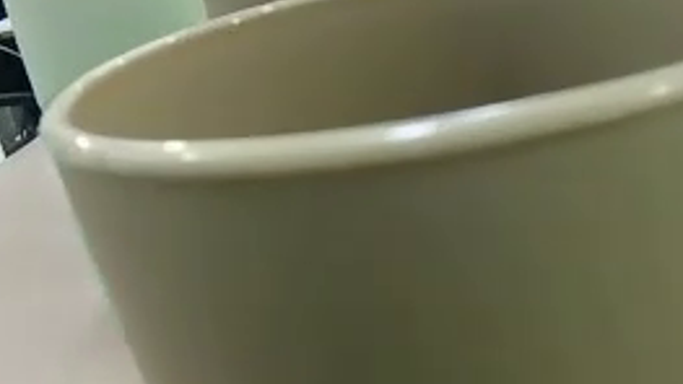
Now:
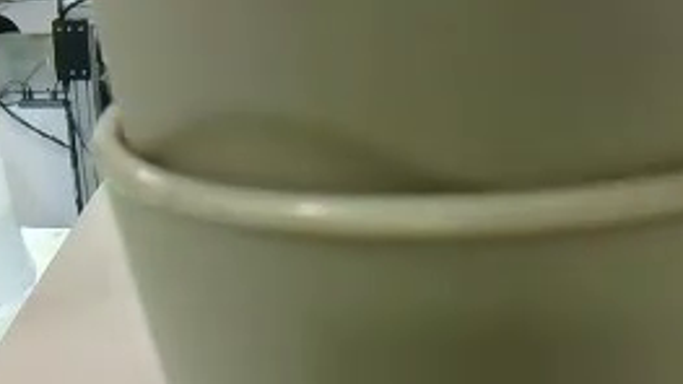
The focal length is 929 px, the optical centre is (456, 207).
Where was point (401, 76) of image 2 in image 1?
out of view
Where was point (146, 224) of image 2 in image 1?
moved
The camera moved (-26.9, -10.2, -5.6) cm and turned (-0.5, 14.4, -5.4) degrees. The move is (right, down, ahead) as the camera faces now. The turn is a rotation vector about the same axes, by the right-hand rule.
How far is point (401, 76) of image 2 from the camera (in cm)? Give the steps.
Match in image 1: out of view, so can't triangulate
Depth by eye: about 5.8 cm
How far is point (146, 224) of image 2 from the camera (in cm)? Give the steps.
Match in image 1: it moved, so can't triangulate
Depth by eye: about 6.9 cm
